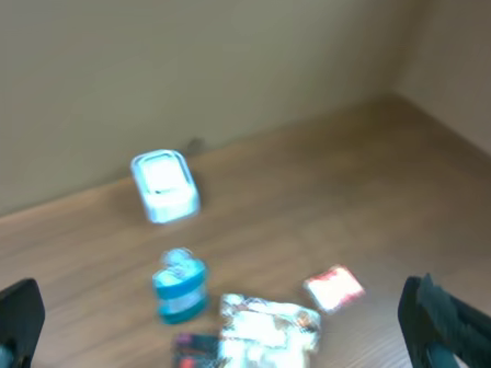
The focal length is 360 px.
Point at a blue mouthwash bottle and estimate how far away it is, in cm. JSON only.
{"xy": [180, 279], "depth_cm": 48.1}
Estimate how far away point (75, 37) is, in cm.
55.4
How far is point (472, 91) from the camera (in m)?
0.88
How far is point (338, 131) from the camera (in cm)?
94.0
